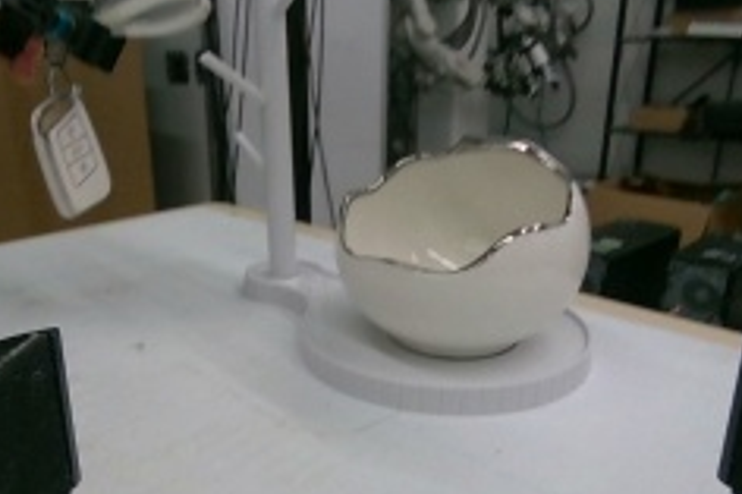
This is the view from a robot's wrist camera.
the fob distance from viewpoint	38.7cm
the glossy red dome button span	No glossy red dome button in view
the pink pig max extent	No pink pig visible
